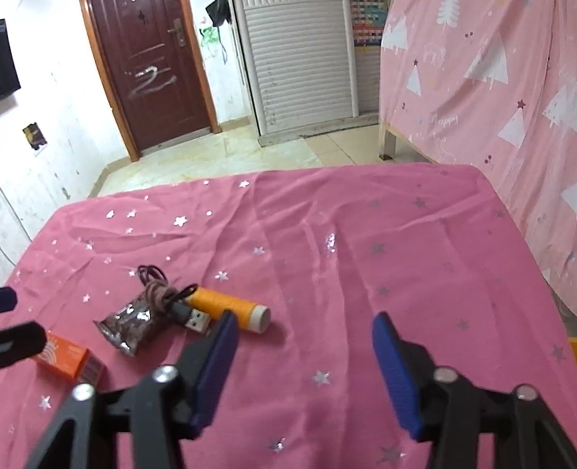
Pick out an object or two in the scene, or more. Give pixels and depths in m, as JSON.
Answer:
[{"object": "foil wrapper", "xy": [129, 322], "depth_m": 0.167}]

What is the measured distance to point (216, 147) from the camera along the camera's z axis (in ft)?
7.42

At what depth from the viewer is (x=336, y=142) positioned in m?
1.98

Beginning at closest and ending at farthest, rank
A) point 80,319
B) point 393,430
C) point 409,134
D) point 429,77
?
point 393,430 → point 80,319 → point 429,77 → point 409,134

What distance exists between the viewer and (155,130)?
2391mm

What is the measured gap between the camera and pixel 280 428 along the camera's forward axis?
122 millimetres

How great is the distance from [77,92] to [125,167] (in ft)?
2.96

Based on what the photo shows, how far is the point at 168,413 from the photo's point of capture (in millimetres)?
61

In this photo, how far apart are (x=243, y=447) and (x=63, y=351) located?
0.14m

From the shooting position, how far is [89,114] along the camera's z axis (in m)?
2.05

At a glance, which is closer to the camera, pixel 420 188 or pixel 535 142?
pixel 420 188

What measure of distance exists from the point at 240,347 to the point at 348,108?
2206 mm

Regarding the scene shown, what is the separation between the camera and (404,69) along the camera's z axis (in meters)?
1.22

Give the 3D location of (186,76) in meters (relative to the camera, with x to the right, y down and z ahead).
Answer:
(-0.897, -1.369, 2.169)

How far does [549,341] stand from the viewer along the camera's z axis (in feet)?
0.39

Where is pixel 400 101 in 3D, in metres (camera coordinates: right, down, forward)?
(0.576, -0.709, 1.346)

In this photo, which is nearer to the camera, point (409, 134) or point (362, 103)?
point (409, 134)

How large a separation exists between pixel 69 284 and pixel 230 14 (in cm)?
190.3
